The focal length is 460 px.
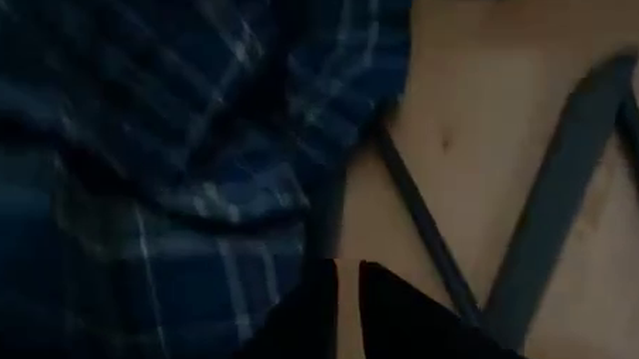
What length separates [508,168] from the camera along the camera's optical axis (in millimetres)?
239

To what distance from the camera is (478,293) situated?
8.70 inches

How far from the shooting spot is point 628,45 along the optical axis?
23.5 centimetres

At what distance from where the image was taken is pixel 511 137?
24.4 cm

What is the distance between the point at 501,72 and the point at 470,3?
0.06 m

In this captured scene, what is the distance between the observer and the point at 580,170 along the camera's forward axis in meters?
0.22

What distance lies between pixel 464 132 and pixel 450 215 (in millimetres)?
49

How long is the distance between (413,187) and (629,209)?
0.10 m

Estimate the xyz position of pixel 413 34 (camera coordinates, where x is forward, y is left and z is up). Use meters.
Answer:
(0.298, -0.059, 0.092)

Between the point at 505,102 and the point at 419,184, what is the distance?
6.4cm

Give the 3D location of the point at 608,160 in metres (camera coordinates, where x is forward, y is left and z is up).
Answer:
(0.219, -0.136, 0.009)

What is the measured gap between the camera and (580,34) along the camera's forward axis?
0.25m

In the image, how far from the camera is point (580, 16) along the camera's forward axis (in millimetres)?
252

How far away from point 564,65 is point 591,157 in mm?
56

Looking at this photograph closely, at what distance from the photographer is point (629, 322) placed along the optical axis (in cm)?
19.2

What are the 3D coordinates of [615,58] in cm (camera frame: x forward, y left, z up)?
(23.3, -14.6, 6.0)

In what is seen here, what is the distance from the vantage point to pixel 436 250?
0.23 meters

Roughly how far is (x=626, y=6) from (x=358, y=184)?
0.17 meters
